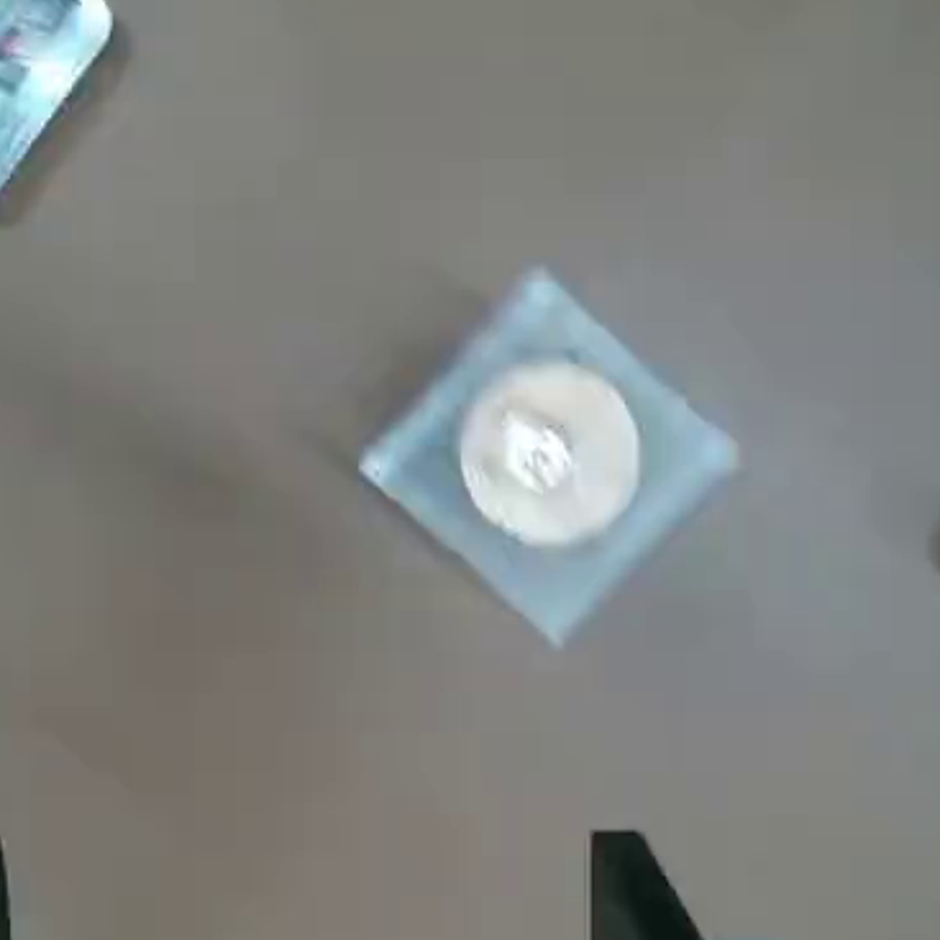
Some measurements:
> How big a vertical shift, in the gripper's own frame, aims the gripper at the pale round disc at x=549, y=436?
4.4 centimeters up
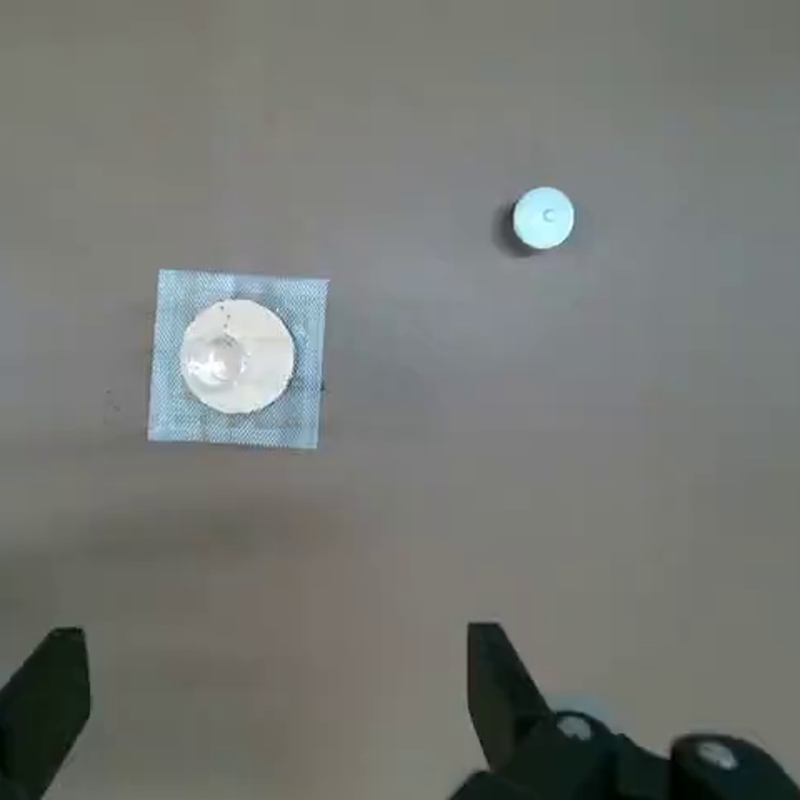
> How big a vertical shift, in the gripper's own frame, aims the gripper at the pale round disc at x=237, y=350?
5.5 centimeters up
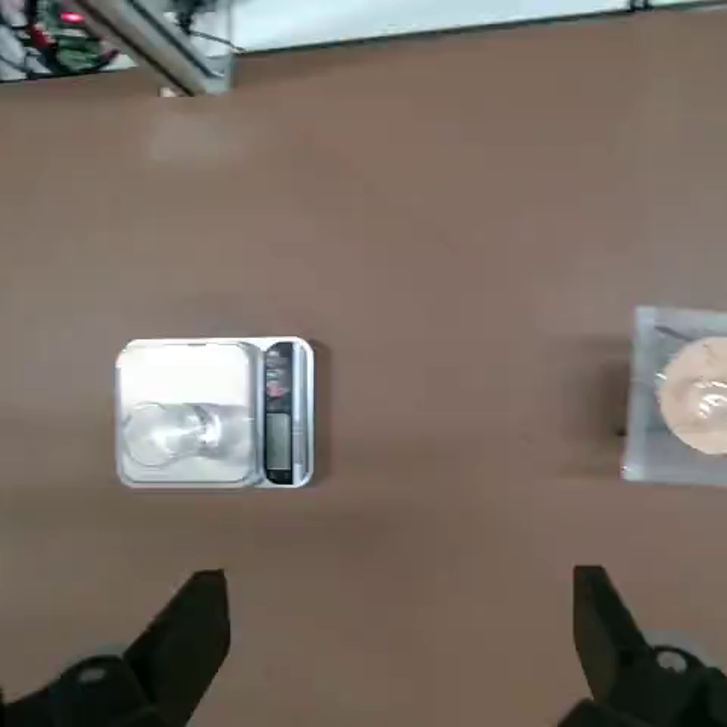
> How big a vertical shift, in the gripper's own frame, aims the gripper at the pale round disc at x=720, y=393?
0.6 centimeters up
